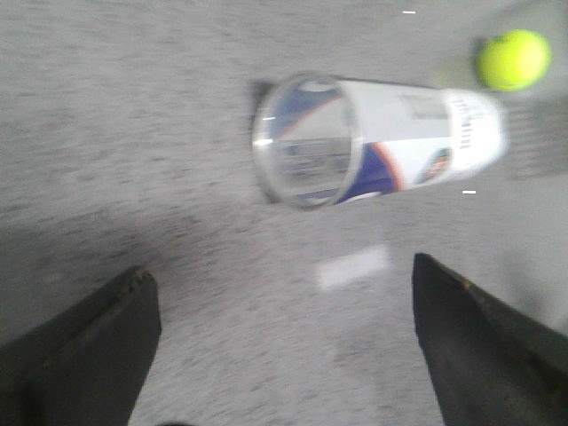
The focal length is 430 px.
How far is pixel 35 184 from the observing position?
0.593 feet

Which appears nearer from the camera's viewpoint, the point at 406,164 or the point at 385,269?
the point at 406,164

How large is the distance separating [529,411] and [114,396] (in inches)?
2.87

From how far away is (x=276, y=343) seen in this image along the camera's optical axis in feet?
0.809

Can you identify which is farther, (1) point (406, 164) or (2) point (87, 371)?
(1) point (406, 164)

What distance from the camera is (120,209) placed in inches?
7.96

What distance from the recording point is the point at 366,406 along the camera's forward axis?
0.286 m

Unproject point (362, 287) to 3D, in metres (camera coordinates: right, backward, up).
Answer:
(0.054, -0.302, -0.066)

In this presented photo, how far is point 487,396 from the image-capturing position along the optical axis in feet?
0.252

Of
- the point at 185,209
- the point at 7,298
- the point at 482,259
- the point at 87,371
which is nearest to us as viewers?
the point at 87,371

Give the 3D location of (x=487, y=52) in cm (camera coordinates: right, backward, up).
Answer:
(22.4, -48.5, 15.5)

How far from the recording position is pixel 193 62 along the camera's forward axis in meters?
0.243

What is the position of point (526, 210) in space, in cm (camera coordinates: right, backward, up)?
(28.1, -51.0, -2.0)

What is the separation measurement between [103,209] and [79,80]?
6.0cm

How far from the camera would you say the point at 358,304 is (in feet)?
0.973

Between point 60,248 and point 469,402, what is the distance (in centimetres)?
16.3

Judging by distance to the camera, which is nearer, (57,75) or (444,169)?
(57,75)

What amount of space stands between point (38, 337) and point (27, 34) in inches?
6.51

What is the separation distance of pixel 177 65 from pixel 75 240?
0.350 feet

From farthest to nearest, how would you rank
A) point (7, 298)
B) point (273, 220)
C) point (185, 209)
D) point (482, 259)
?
point (482, 259) → point (273, 220) → point (185, 209) → point (7, 298)

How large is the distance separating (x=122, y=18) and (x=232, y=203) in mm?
109

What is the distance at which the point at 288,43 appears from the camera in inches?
11.49

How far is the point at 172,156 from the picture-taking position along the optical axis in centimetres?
22.4
